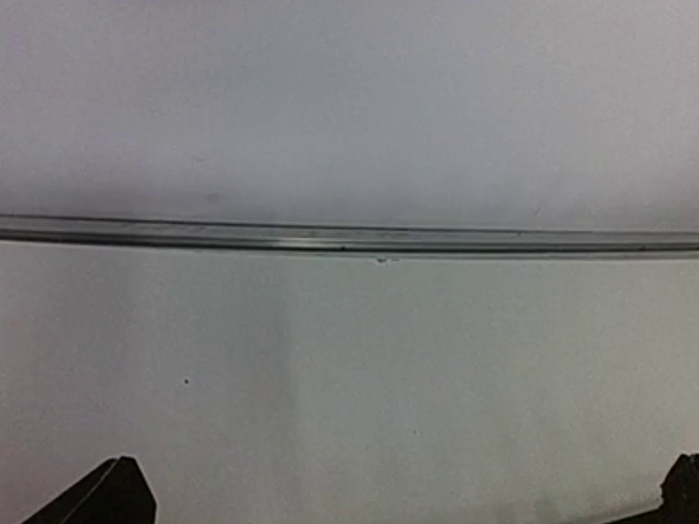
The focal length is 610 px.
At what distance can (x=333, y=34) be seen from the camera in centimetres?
28.1

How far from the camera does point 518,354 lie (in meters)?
0.370

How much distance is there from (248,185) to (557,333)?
0.729 feet

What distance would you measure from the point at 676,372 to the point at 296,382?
26.3 centimetres

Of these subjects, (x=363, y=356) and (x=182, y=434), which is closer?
(x=182, y=434)

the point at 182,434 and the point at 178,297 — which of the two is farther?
the point at 178,297

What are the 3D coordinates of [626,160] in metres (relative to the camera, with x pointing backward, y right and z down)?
(-0.387, 0.194, -0.068)

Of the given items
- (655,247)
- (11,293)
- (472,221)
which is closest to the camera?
(11,293)

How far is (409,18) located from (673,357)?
29.9cm

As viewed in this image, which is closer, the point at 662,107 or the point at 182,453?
the point at 182,453

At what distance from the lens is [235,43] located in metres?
0.281

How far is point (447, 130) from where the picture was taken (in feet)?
1.140

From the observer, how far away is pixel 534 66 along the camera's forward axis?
30.9 cm

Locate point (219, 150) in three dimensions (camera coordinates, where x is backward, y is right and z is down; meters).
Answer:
(-0.343, -0.076, -0.064)

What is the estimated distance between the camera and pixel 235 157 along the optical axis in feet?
1.146

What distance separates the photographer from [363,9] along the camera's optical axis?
10.65 inches

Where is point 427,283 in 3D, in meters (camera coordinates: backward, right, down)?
(-0.386, 0.050, 0.014)

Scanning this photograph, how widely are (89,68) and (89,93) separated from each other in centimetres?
1.7

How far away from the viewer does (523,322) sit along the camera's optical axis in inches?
15.08

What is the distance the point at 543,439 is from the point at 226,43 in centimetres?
28.4

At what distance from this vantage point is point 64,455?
0.938 ft

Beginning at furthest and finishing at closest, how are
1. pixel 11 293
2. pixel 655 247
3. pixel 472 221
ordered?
pixel 655 247 → pixel 472 221 → pixel 11 293

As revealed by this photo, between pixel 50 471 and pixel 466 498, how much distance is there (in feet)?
0.729
